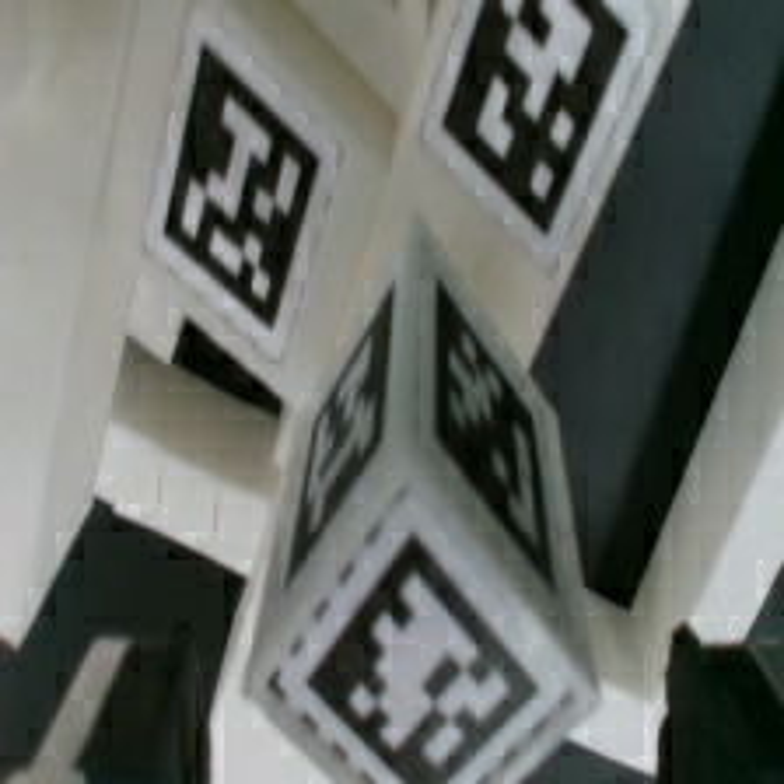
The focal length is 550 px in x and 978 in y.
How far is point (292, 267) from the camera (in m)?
0.093
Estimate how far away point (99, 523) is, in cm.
23.9
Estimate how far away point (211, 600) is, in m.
0.248
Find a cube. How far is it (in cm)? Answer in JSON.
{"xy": [421, 491], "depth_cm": 5.6}
